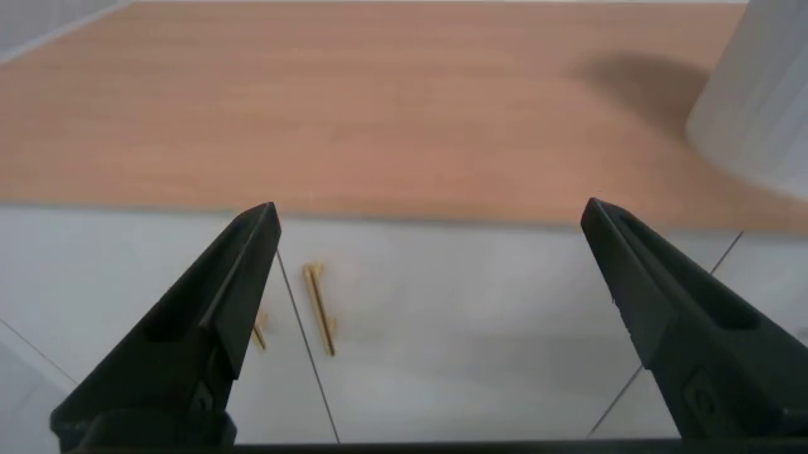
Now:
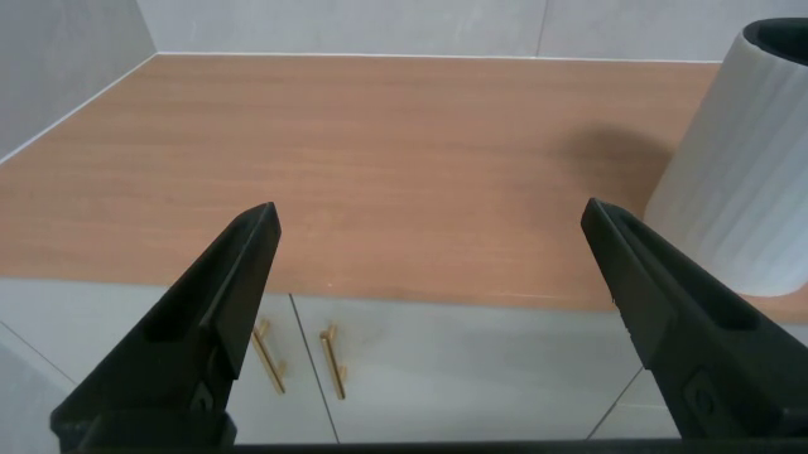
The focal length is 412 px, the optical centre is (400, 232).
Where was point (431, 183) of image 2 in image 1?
[433, 102]
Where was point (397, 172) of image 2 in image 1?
[394, 93]
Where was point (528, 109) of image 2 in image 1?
[541, 39]
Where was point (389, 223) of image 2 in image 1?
[384, 139]
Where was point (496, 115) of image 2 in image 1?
[506, 44]
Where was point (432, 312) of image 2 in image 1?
[435, 231]
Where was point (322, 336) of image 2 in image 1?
[306, 269]
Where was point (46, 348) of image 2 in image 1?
out of view
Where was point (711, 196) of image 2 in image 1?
[785, 70]
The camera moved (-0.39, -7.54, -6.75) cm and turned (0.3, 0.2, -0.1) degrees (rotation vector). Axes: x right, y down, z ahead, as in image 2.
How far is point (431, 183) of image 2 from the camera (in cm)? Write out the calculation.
In image 1: (433, 102)
Lens distortion: small
Without the rotation = (433, 102) rotated by (-0.3, -0.2, 0.1) degrees = (432, 104)
Disparity in y = 104 − 183 = -79 px
Pixels from centre = 104 − 232 = -128 px
Depth = (focal length × move down − pixels from centre × move ahead) ÷ disparity = (412 × (-7.54) − (-128) × (-6.75)) ÷ (-79) = (-3106.48 − 864) ÷ (-79) = -3970.48 ÷ (-79) = 50.3 cm
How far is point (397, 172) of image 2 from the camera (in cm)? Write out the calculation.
In image 1: (394, 93)
Lens distortion: small
Without the rotation = (394, 93) rotated by (-0.3, -0.2, 0.1) degrees = (393, 95)
Disparity in y = 95 − 172 = -77 px
Pixels from centre = 95 − 232 = -137 px
Depth = (focal length × move down − pixels from centre × move ahead) ÷ disparity = (412 × (-7.54) − (-137) × (-6.75)) ÷ (-77) = (-3106.48 − 924.75) ÷ (-77) = -4031.23 ÷ (-77) = 52.4 cm
